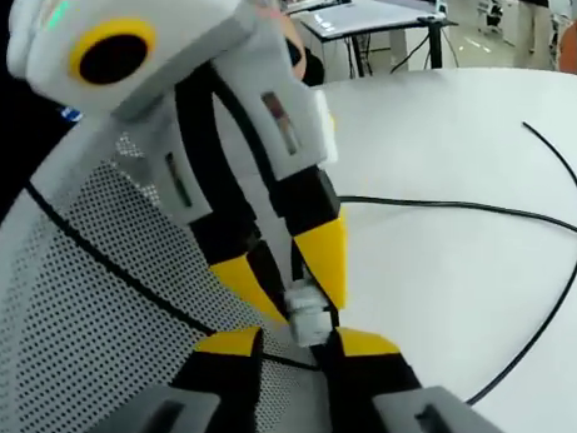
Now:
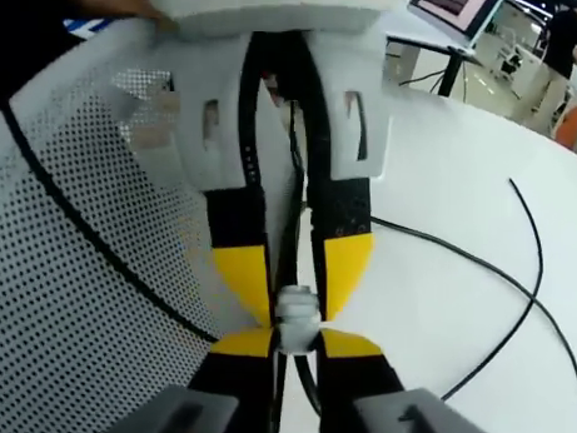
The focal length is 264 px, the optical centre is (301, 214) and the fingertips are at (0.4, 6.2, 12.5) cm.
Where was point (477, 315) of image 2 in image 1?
[531, 268]
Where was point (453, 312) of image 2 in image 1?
[504, 271]
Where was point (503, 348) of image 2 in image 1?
[568, 294]
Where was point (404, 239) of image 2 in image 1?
[433, 212]
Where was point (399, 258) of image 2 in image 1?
[433, 232]
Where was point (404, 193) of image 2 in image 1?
[421, 169]
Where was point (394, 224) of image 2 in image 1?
[419, 201]
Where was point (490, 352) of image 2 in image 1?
[554, 302]
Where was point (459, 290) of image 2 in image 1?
[505, 248]
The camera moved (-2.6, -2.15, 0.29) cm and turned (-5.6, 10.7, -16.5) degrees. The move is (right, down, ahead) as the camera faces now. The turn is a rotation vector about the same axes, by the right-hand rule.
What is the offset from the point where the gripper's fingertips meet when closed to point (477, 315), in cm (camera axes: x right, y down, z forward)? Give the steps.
Same point in image 1: (531, 268)
Lens distortion: too large to triangulate
Depth: about 23.8 cm
Right of the camera: about 20.3 cm
Down from the camera: about 11.7 cm
Offset = (right, down, depth) - fingertips = (20.3, 11.7, 23.8) - (0.4, 6.2, 12.5) = (19.9, 5.5, 11.3) cm
Between the fingers? no
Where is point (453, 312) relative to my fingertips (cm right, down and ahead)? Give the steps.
Same point in image 1: (504, 271)
Lens distortion: too large to triangulate
Depth: about 24.1 cm
Right of the camera: about 16.7 cm
Down from the camera: about 10.8 cm
Offset = (right, down, depth) - fingertips = (16.7, 10.8, 24.1) - (0.4, 6.2, 12.5) = (16.3, 4.6, 11.6) cm
Between the fingers? no
